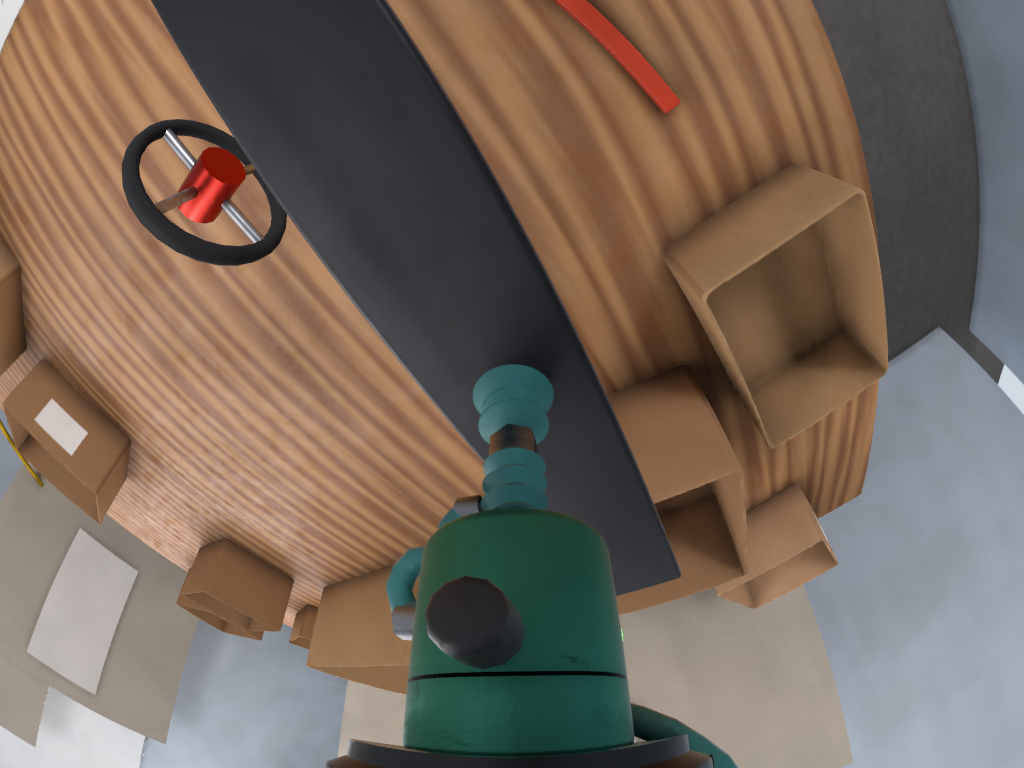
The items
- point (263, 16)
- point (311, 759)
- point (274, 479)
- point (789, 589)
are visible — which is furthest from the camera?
point (311, 759)

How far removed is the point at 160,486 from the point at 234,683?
1.606 m

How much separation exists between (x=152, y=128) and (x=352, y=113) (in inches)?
8.56

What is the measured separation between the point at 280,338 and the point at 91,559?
1.553 meters

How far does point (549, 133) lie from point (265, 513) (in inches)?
30.20

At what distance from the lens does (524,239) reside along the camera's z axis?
0.308 feet

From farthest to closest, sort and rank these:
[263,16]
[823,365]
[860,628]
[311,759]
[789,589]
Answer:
[311,759]
[860,628]
[789,589]
[823,365]
[263,16]

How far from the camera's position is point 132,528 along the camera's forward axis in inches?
31.52

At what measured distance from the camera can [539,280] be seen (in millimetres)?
100

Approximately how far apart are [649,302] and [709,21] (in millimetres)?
285

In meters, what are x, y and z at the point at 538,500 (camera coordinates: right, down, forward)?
(0.006, 0.027, 0.090)

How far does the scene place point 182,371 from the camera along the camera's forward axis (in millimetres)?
435

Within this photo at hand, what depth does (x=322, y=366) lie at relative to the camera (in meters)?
0.435

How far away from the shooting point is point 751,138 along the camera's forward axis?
277mm

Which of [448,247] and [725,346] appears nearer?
[448,247]

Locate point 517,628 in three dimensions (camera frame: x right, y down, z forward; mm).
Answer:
(1, 34, 48)

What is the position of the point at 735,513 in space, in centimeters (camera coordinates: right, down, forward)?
(26.5, 15.4, 41.2)

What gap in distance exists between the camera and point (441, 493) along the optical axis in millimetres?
584

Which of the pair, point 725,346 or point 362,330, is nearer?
point 725,346

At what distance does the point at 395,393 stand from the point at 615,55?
41.3 centimetres

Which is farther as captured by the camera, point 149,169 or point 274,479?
point 274,479

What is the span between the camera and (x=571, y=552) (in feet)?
0.212

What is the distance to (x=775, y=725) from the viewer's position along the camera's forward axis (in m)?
0.578
